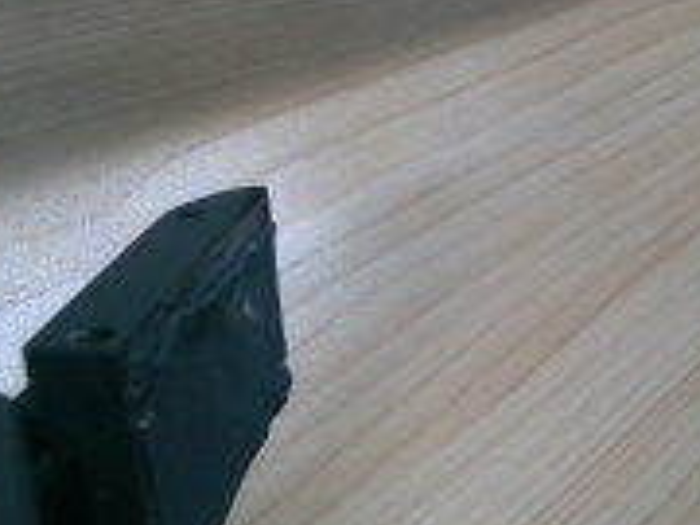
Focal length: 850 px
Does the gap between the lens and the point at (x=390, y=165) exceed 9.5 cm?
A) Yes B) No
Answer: A
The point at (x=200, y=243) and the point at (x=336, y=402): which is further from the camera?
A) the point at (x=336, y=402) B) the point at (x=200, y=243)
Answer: A
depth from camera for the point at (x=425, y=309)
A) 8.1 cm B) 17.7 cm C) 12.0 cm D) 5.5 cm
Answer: B
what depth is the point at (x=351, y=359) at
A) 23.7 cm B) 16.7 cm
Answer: B
